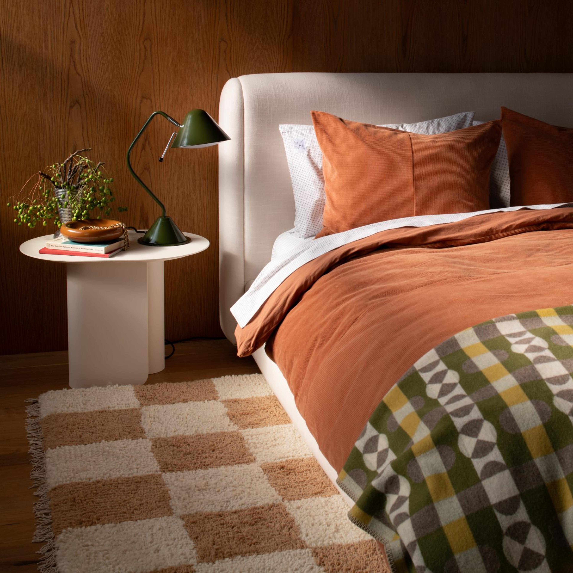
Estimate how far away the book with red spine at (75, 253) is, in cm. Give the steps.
Edge pixels: (38, 251), (119, 252)
True size ≈ 28.0 cm
Size in pixels = √((119 - 38)² + (252 - 251)²) = 81 px
Focal length ≈ 630 px
Distance from the camera = focal length × true size / size in pixels = 630 × 28.0 / 81 = 217.8 cm
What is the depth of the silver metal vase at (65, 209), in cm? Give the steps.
Edge pixels: (56, 187), (56, 238)
True size ≈ 18.9 cm
Size in pixels = 238 - 187 = 51 px
Distance from the camera = focal length × true size / size in pixels = 630 × 18.9 / 51 = 233.5 cm
